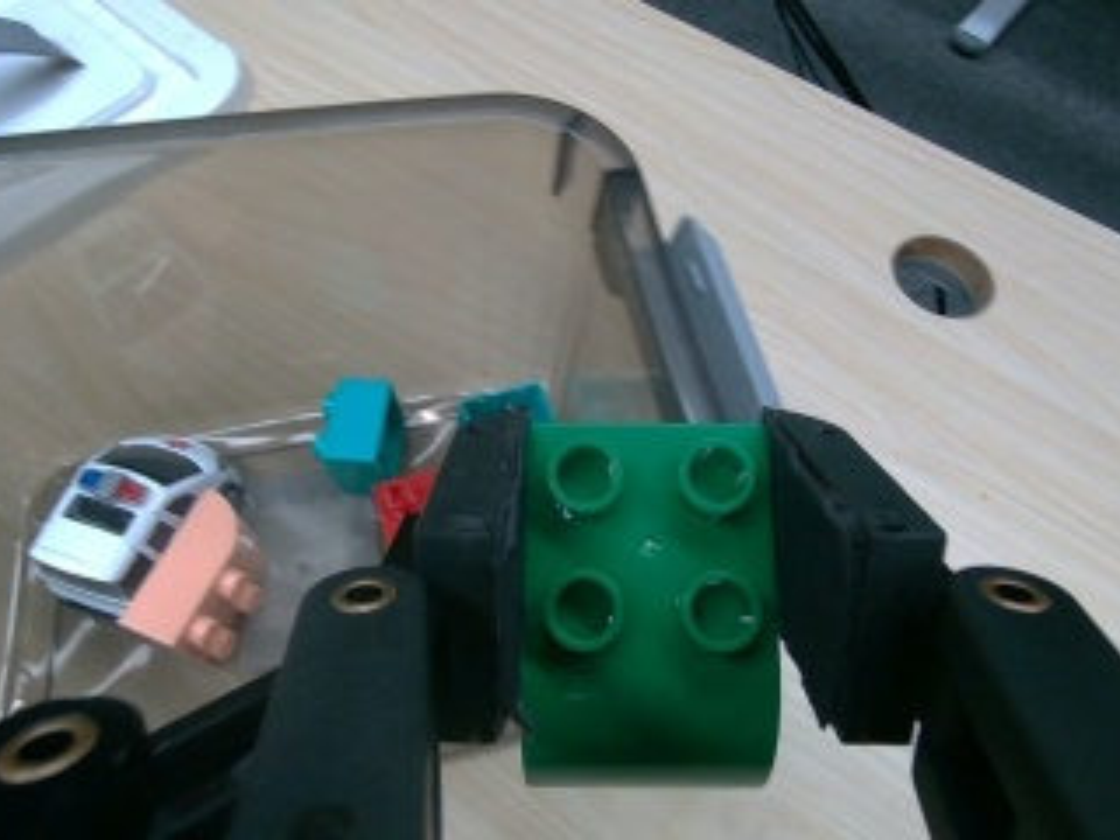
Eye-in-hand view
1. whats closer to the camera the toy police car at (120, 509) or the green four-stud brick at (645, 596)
The green four-stud brick.
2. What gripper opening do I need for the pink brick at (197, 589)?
3.2 centimetres.
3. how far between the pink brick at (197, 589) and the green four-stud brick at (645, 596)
19.2 centimetres.
